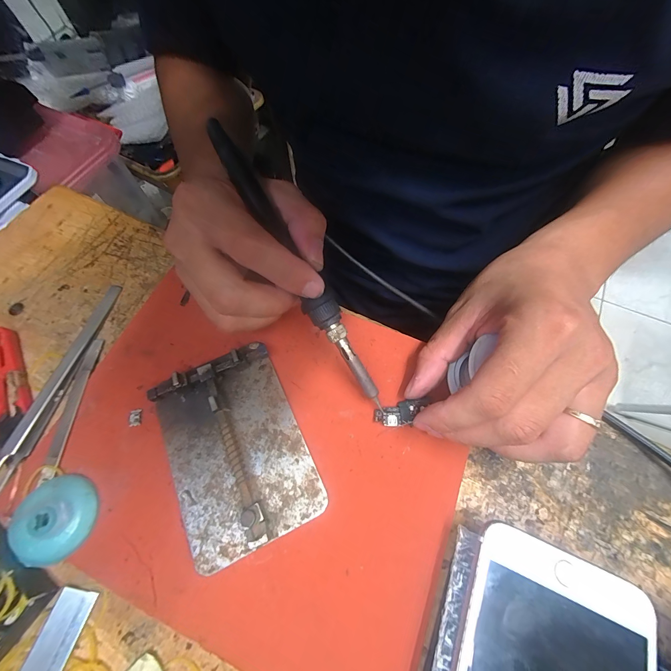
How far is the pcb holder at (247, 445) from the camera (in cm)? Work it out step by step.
Edges: (195, 367), (268, 543)
True span across the line of sight: about 11.7 cm
Span in the image = sqrt((268 - 195)^2 + (543 - 367)^2) = 191 px
Focal length: about 300 px
Distance from the camera = focal length * true span / span in the image = 300 * 11.7 / 191 = 18.4 cm
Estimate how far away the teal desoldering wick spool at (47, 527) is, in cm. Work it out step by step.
Edges: (92, 482), (16, 558)
True span across the line of sight: about 6.1 cm
Span in the image = sqrt((92 - 16)^2 + (558 - 482)^2) = 107 px
Distance from the camera = focal length * true span / span in the image = 300 * 6.1 / 107 = 17.1 cm
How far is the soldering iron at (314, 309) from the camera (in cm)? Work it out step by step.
Edges: (207, 125), (380, 406)
True span across the line of sight: about 20.1 cm
Span in the image = sqrt((380 - 207)^2 + (406 - 125)^2) = 330 px
Distance from the camera = focal length * true span / span in the image = 300 * 20.1 / 330 = 18.3 cm
